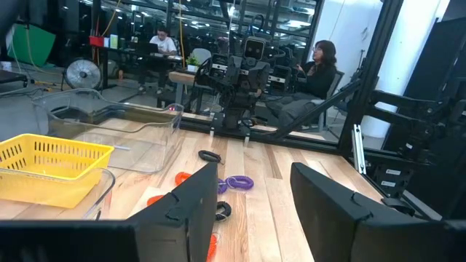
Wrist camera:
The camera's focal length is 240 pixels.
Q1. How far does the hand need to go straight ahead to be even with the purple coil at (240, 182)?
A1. 32.5 cm.

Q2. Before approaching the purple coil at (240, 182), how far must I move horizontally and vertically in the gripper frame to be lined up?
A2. Right by 0.1 cm and down by 20.5 cm.

